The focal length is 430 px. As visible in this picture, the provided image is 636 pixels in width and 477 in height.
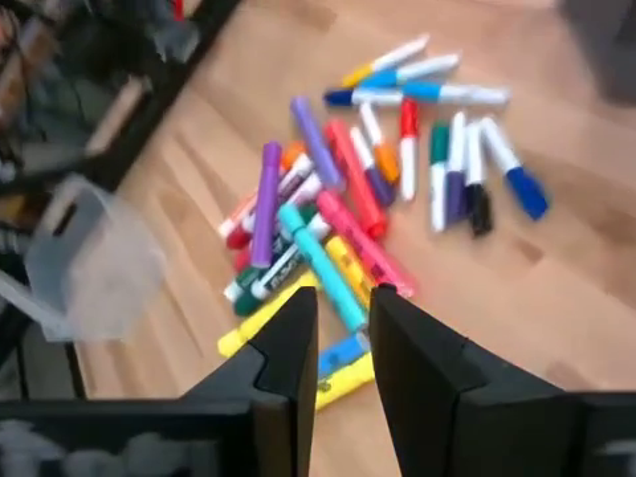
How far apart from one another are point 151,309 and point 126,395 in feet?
0.321

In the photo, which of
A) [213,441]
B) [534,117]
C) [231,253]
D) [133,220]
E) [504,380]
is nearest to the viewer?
[213,441]

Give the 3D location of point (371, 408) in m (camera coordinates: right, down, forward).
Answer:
(0.037, 0.119, 0.304)

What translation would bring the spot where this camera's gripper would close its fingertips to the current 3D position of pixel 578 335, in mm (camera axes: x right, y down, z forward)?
(138, 37, 136)

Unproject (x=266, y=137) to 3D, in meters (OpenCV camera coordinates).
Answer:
(-0.055, -0.109, 0.466)

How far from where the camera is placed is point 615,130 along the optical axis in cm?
26.5

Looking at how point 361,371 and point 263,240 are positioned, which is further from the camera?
point 263,240

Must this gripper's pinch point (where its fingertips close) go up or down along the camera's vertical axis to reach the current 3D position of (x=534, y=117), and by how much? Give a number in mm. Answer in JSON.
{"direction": "up", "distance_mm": 101}

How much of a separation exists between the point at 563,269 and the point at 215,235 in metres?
0.334

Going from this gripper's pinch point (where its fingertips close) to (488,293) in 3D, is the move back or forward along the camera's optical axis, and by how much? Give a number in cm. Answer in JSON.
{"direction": "forward", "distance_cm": 17.2}

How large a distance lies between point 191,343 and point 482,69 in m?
0.364

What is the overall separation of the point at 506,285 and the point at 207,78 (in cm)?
47.7

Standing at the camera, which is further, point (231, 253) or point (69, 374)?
point (69, 374)

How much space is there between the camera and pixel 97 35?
1.671 ft

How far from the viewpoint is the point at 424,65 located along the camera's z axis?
1.172 ft

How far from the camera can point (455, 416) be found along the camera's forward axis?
0.063 m

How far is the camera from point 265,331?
0.080m

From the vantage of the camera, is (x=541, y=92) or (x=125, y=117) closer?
(x=541, y=92)

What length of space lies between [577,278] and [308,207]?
0.695 ft

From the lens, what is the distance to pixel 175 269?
49.5 cm

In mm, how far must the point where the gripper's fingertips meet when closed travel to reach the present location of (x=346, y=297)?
212

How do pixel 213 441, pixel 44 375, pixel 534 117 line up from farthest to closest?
pixel 44 375, pixel 534 117, pixel 213 441

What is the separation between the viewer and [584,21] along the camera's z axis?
0.973ft

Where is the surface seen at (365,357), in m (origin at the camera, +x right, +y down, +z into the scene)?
(0.033, 0.084, 0.307)

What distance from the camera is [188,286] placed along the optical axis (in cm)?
47.0

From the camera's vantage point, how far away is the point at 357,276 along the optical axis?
32.7 cm

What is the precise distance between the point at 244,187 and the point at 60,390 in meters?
0.386
